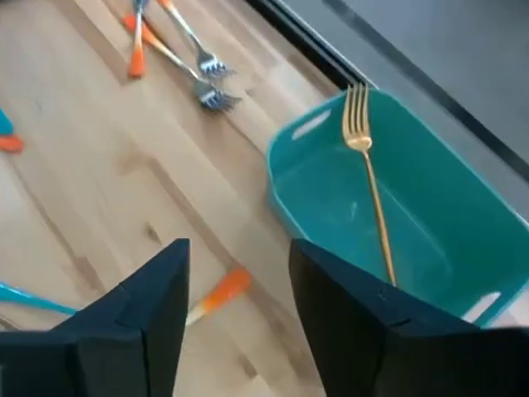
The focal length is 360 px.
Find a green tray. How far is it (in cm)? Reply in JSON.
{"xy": [481, 210], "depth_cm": 30.4}
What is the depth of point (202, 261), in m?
0.336
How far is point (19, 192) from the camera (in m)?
0.351
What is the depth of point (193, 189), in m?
0.365
